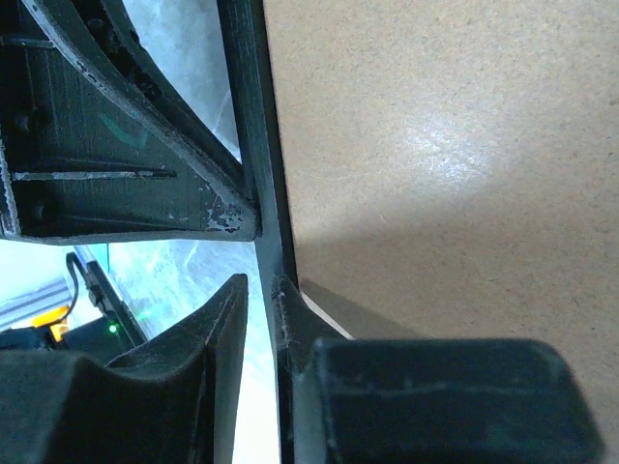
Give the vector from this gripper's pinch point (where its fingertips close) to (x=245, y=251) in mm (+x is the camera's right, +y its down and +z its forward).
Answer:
(-17, -8, 69)

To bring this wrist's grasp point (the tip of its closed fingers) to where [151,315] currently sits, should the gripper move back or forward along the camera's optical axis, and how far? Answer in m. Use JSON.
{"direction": "forward", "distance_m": 0.243}

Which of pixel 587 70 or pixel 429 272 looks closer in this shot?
pixel 587 70

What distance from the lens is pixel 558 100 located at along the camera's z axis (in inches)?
3.04

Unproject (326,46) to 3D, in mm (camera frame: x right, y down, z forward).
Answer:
(4, -49, 110)

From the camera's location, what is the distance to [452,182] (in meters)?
0.097

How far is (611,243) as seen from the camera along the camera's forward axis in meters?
0.079

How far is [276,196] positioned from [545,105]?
0.083 m

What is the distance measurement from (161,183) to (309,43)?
2.61 inches

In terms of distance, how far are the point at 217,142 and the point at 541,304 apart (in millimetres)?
114

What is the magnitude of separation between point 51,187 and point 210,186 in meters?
0.055

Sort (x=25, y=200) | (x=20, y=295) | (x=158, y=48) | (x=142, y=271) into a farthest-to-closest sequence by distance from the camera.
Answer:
(x=20, y=295), (x=142, y=271), (x=158, y=48), (x=25, y=200)

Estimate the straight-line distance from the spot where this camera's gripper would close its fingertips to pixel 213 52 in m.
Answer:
0.105

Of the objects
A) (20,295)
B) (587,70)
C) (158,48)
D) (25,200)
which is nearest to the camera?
(587,70)

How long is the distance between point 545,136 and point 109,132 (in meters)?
0.121

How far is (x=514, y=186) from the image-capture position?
88mm

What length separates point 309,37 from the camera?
0.371 ft

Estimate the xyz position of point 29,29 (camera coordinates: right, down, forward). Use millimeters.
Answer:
(-82, -59, 115)

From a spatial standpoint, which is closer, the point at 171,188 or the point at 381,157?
the point at 381,157

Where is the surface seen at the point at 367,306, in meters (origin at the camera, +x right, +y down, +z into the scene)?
(0.018, 0.023, 0.132)

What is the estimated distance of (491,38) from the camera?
8.2 centimetres

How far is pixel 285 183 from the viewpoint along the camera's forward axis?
0.141 m

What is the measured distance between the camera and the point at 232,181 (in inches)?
5.73

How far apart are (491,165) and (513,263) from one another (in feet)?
0.071

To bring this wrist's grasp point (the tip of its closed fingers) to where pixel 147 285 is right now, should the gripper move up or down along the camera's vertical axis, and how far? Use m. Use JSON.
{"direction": "down", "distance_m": 0.031}

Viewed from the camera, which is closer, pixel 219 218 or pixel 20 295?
pixel 219 218

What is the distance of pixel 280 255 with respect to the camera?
0.493 ft
